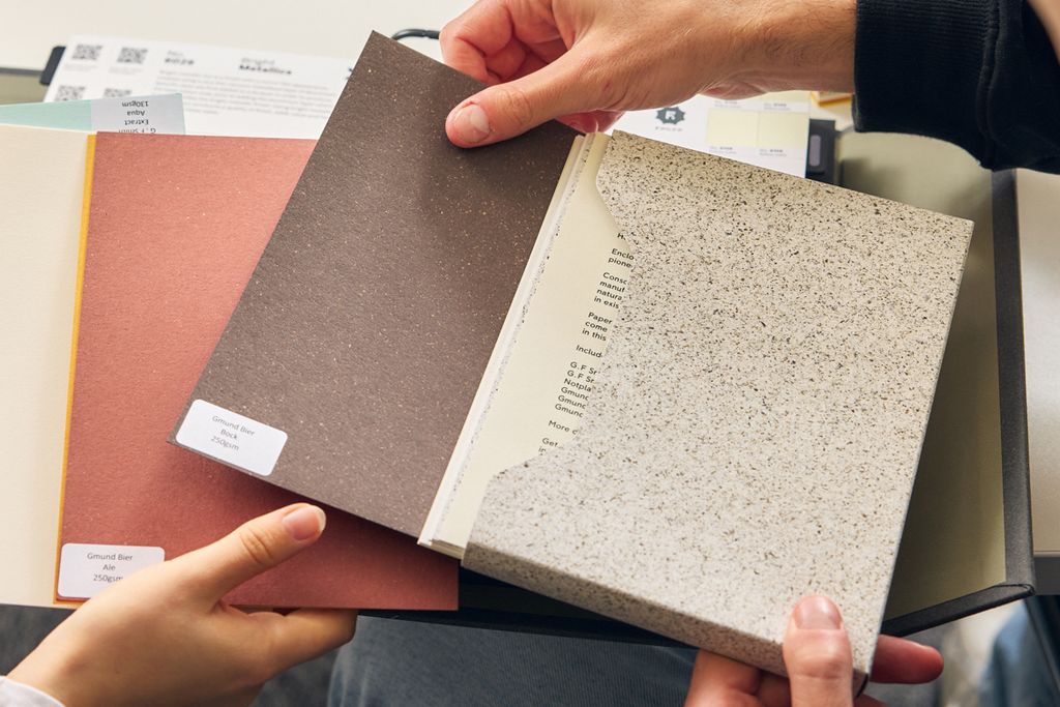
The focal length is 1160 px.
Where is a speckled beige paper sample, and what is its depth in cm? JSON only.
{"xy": [740, 408], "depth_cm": 43.4}
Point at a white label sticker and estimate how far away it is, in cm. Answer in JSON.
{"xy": [231, 438], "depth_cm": 43.5}
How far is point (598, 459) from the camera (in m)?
0.427
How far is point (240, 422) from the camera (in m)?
0.436
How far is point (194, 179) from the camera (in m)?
0.508
